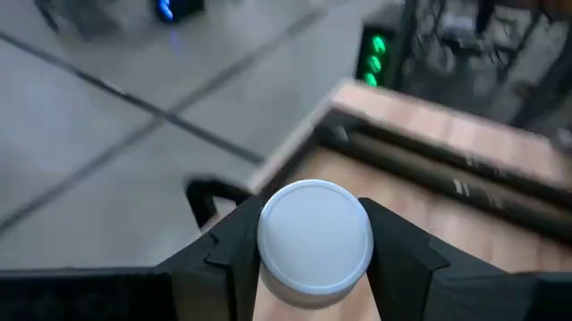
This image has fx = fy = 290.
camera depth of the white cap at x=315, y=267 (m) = 0.08
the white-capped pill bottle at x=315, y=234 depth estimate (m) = 0.09
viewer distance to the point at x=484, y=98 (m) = 1.77
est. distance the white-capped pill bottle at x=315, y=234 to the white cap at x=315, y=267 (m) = 0.01
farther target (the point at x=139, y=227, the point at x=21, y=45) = point at x=21, y=45
